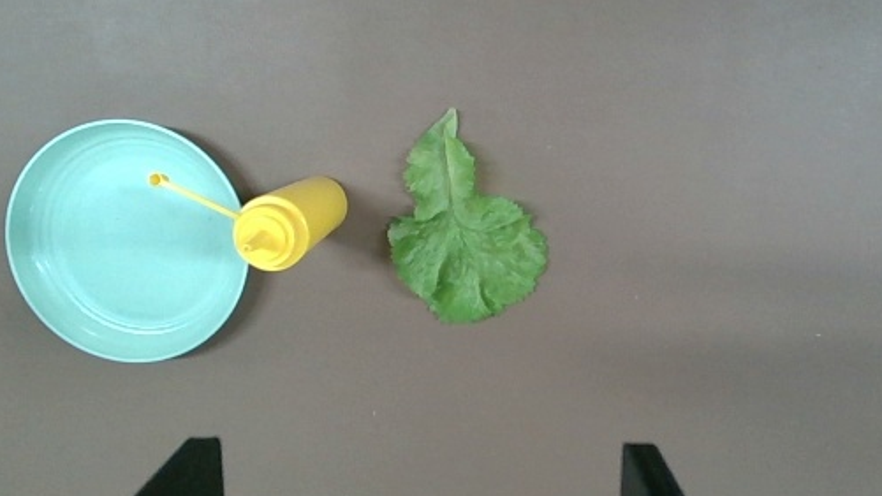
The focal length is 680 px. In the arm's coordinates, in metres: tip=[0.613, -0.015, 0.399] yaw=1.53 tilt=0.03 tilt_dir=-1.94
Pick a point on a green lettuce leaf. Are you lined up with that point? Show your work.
Green lettuce leaf: pixel (470, 252)
Going straight down, the gripper lands at: (468, 233)
Error right in the image ≈ 0.002 m
Error up in the image ≈ -0.016 m
Image right, in the arm's axes = (cos(yaw), sin(yaw)) = (cos(1.53), sin(1.53)) = (0.041, 0.999)
Image up, in the arm's axes = (-sin(yaw), cos(yaw)) = (-0.999, 0.041)
Move = error right · image right + error up · image up = 0.002 · (0.041, 0.999) + (-0.016) · (-0.999, 0.041) = (0.016, 0.001) m
New position = tip + move = (0.613, -0.015) + (0.016, 0.001) = (0.629, -0.014) m
Distance to move = √(0.016² + 0.001²) = 0.016 m
Lined up (within 0.02 m)? 0.016 < 0.02, so yes
